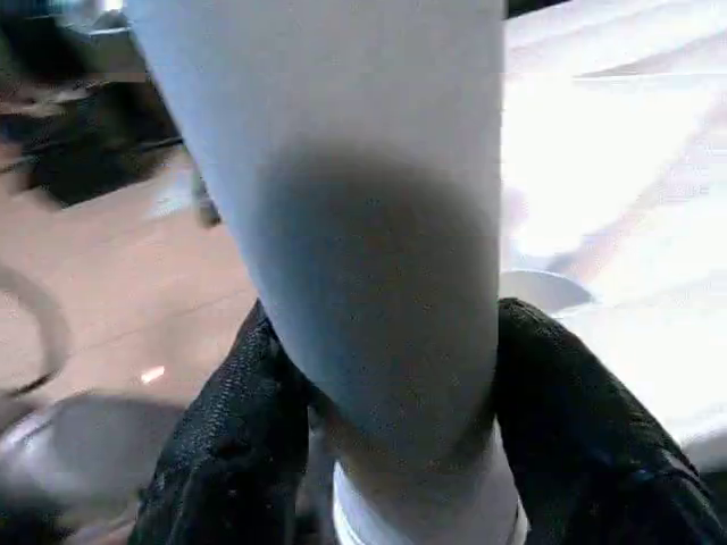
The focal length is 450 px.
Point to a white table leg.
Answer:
[351, 228]

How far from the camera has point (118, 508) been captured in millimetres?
294

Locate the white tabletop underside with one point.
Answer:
(613, 228)

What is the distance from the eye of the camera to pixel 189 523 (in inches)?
2.29

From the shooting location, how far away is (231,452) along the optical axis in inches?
2.56
